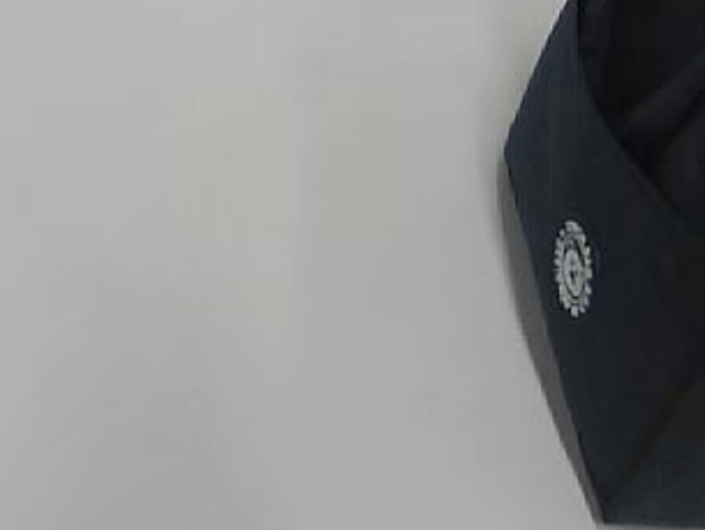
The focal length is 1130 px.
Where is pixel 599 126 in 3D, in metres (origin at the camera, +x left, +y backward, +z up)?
(-0.088, -0.406, 0.050)

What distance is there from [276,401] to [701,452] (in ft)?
0.521

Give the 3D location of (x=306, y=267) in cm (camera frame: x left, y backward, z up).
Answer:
(2.0, -49.3, -0.1)

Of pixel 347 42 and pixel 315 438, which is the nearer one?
pixel 315 438

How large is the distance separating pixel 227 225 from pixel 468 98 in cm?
14.3

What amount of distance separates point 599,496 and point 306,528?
0.103m

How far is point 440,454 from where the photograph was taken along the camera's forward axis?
42.9 cm

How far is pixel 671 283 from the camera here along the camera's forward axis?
36.5 cm

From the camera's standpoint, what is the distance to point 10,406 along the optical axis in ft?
1.471

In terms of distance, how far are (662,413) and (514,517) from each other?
0.237ft

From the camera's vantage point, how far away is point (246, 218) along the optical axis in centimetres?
51.4

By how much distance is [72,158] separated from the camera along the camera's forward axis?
0.545m

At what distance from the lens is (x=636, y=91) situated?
1.338ft

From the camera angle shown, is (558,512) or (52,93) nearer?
(558,512)

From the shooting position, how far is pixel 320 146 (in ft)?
1.788

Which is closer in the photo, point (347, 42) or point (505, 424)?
point (505, 424)

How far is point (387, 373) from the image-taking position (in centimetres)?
45.4

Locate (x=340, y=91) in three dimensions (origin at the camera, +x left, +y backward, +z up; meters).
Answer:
(0.006, -0.572, 0.088)

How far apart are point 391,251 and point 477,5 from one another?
0.189m

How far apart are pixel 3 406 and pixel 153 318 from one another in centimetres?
6.8

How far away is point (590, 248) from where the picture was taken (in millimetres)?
414
